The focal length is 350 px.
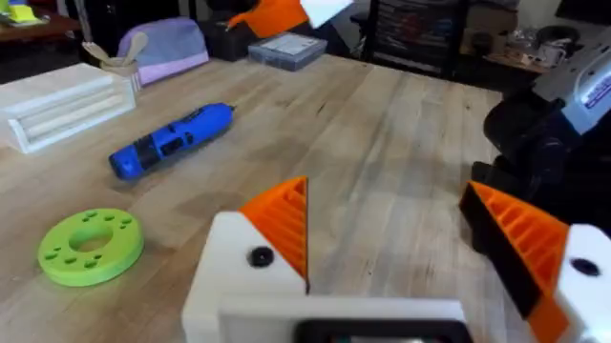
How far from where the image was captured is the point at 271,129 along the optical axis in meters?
0.602

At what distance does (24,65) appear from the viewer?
2588 millimetres

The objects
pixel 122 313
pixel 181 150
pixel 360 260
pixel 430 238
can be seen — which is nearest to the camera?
pixel 122 313

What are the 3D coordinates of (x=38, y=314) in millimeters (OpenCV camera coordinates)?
(-228, 121, 299)

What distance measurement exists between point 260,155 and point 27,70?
2866 mm

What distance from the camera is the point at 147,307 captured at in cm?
31.4

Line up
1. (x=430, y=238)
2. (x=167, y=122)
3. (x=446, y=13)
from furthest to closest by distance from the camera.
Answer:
(x=446, y=13)
(x=167, y=122)
(x=430, y=238)

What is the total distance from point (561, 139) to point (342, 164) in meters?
0.273

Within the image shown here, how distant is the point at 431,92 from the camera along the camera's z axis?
2.680ft

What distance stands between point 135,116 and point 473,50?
1.791 meters

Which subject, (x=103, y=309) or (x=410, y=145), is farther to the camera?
(x=410, y=145)

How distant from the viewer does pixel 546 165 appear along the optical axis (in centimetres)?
35.8

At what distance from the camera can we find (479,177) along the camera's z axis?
51.5cm

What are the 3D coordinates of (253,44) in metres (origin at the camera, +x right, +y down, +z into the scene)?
(-0.124, -0.328, 0.871)

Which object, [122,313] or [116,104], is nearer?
[122,313]

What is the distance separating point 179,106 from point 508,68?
172.3cm

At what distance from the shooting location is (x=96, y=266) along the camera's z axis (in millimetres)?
320

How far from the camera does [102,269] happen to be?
1.053 ft

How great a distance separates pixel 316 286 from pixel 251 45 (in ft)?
2.259

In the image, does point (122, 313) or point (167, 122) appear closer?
point (122, 313)

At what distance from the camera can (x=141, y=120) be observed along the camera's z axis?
0.584 metres

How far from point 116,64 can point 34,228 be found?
0.356 meters

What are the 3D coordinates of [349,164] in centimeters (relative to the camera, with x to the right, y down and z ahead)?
(7.2, -1.7, 53.6)
